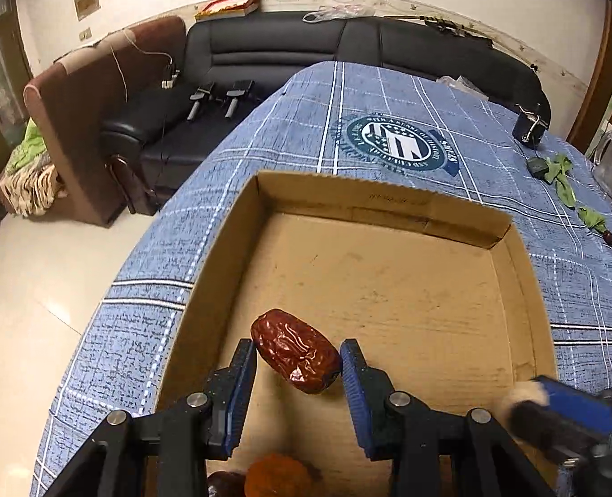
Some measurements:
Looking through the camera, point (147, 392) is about 4.7in away.
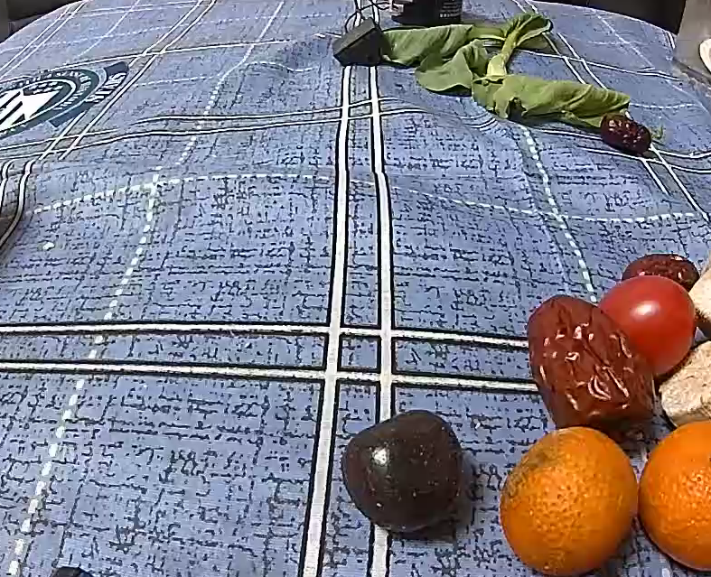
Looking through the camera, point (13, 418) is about 5.2in away.
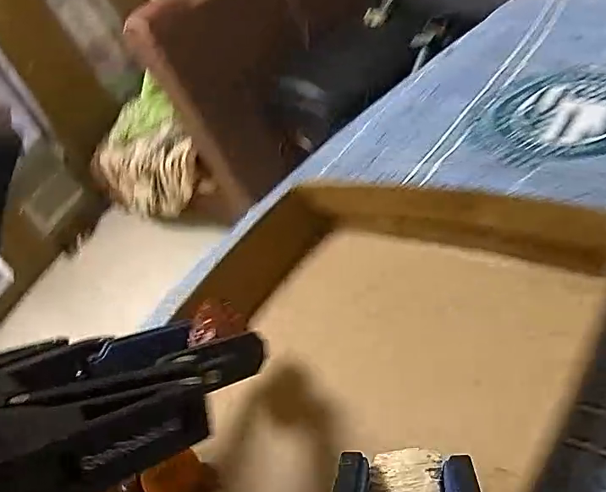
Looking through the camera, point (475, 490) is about 3.6in away.
